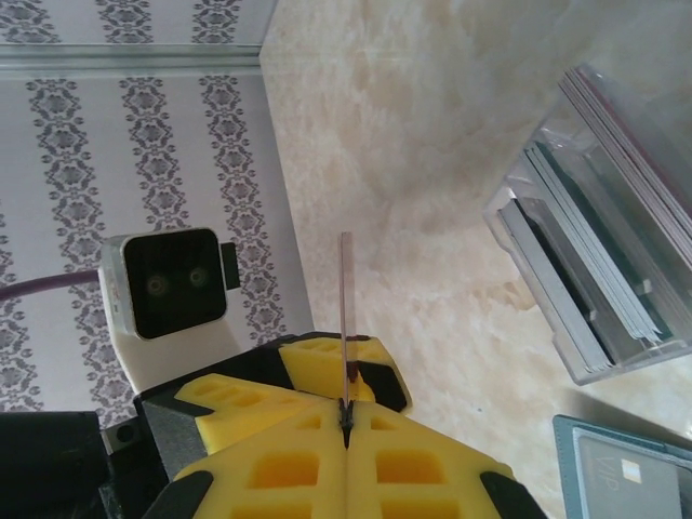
Find the distance between point (209,196) and the camera. 768 millimetres.
What's the depth to point (543,265)? 192 millimetres.
Can you tell how far point (466,143) is from the camera? 306 millimetres.
Find how much deeper point (427,65) is than point (180,290) in this image. 147 millimetres.
